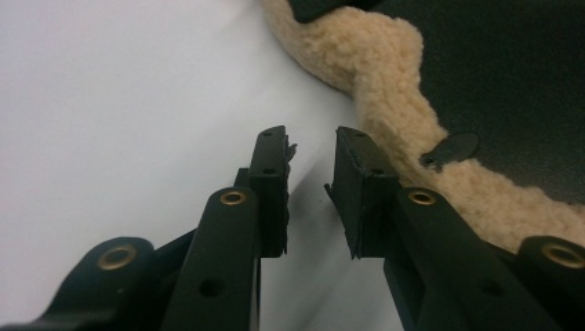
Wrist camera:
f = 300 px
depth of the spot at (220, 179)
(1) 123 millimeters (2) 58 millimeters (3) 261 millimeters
(1) 123 millimeters
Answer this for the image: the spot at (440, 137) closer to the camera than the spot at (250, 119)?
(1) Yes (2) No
(1) Yes
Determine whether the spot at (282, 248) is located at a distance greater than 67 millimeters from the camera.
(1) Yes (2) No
(1) Yes
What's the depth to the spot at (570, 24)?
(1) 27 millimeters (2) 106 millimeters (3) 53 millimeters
(2) 106 millimeters
